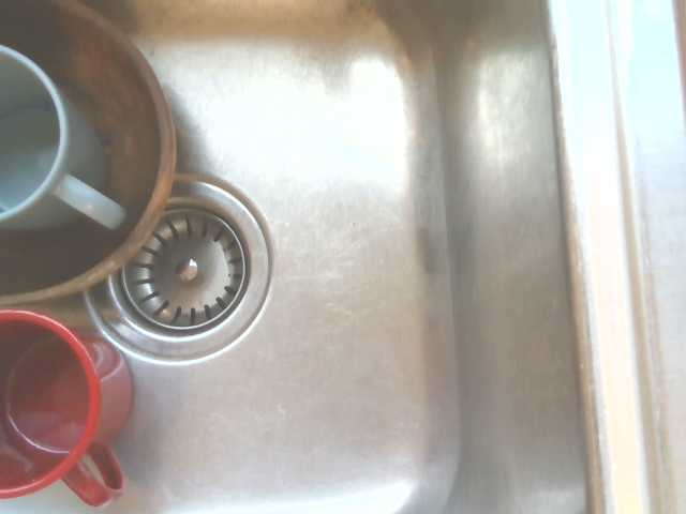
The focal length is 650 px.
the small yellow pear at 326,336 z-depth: Not in the image
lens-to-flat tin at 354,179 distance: No flat tin in view
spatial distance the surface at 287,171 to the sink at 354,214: 4.8 cm
